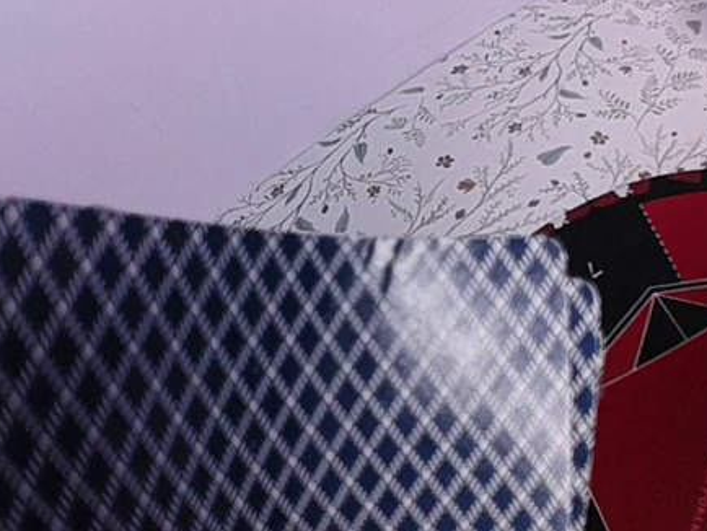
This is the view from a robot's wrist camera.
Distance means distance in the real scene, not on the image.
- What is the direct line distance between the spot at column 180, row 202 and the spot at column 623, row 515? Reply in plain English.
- Around 47.5 centimetres, point to point.
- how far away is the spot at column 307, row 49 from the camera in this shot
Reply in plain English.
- 51.7 centimetres, roughly.
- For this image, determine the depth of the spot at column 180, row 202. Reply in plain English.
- 54.4 centimetres.
